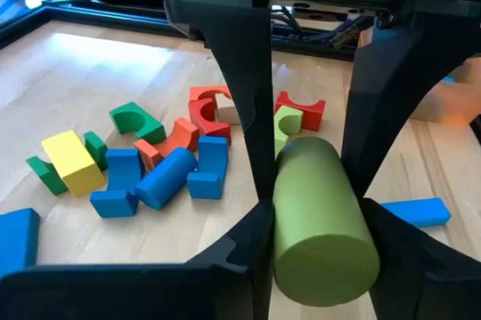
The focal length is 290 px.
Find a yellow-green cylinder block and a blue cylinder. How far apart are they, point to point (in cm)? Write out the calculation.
Yellow-green cylinder block: pixel (319, 222), depth ≈ 7.6 cm
Blue cylinder: pixel (163, 173), depth ≈ 27.0 cm
Offset in the image plane ≈ 12.1 cm
Depth offset = 27.0 − 7.6 = 19.4 cm
Total distance = √(offset in the image plane² + depth offset²) = √(12.1² + 19.4²) = 22.9 cm
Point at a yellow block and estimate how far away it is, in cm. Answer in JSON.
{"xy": [72, 160], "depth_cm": 26.6}
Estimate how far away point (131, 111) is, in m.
0.319
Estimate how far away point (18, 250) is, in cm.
22.0
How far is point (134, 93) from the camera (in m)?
0.391
